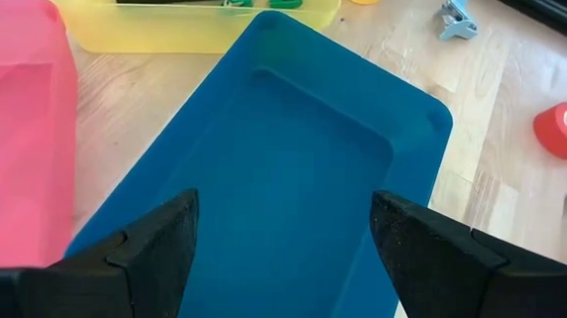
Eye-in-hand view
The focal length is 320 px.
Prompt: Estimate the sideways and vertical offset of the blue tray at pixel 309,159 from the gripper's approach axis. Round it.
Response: right 4 cm; down 6 cm

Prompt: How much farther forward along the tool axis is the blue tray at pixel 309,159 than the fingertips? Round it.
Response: 18 cm

